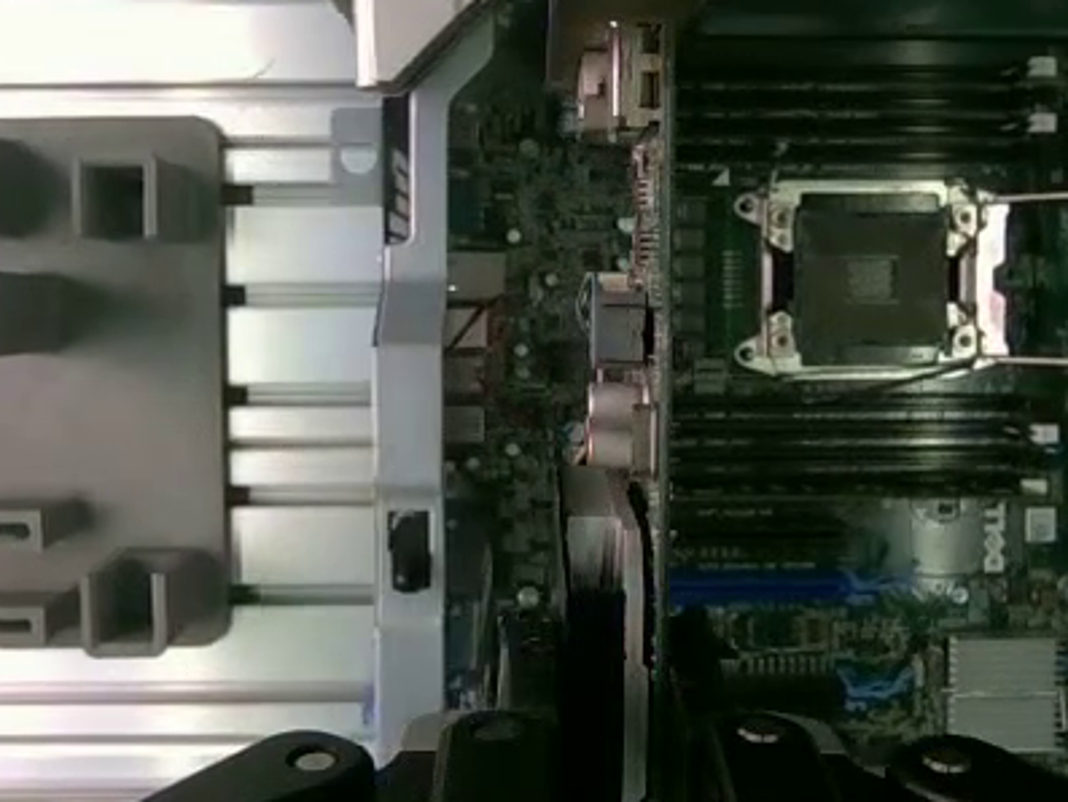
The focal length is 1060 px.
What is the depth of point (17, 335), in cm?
37.9
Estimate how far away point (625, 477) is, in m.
0.153
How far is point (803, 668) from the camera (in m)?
0.405
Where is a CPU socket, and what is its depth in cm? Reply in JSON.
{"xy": [875, 267], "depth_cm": 40.1}
